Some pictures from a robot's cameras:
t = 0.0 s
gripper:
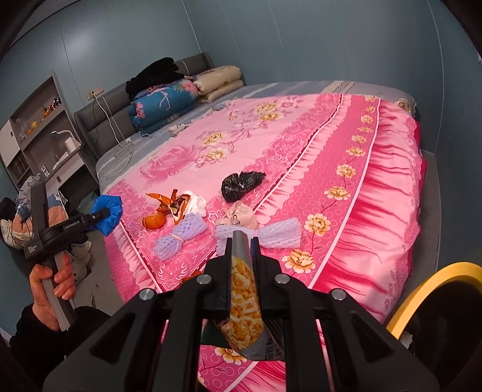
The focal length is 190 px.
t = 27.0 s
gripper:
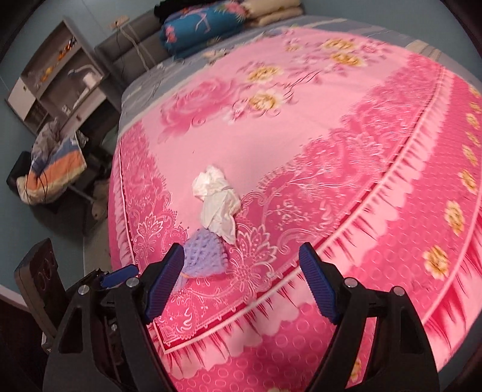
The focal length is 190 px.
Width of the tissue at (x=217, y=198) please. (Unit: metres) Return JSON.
{"estimate_m": 0.059}

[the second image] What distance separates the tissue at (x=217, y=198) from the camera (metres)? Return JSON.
{"estimate_m": 0.267}

